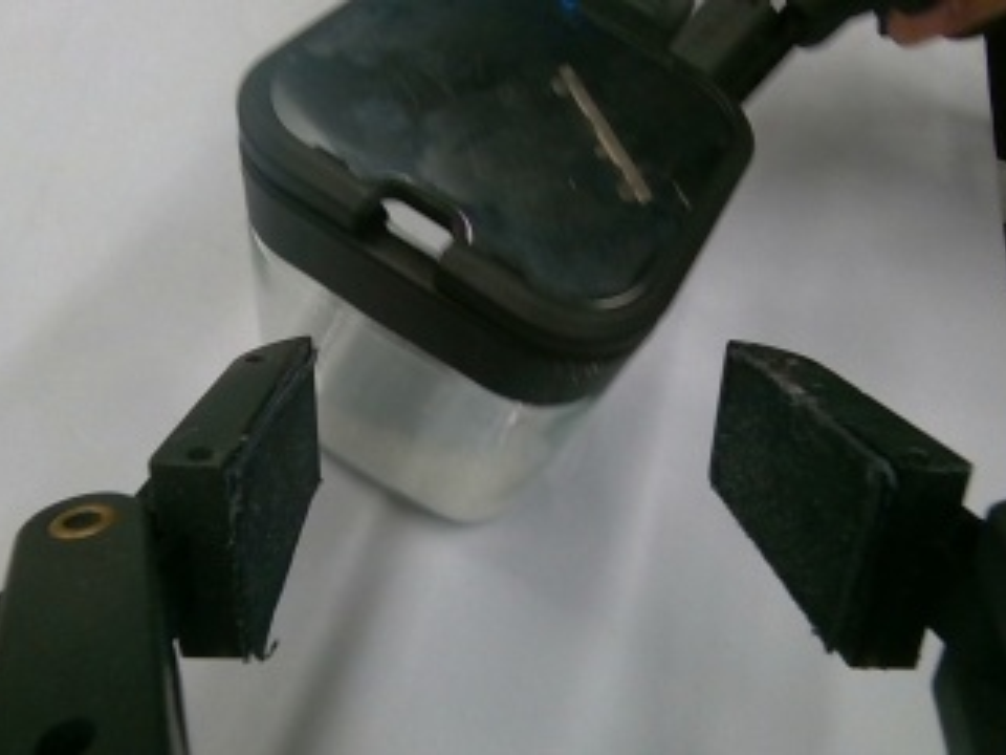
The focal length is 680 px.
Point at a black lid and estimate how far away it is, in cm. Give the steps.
Location: (476, 108)
Edges: (273, 50), (679, 278)
Apparent size = sqrt((679 - 273)^2 + (278 - 50)^2) = 466 px
Physical size ≈ 7.8 cm
Distance = focal length * physical size / apparent size = 680 * 7.8 / 466 = 11.4 cm
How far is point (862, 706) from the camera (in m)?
0.16
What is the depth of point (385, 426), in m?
0.13
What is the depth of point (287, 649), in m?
0.14
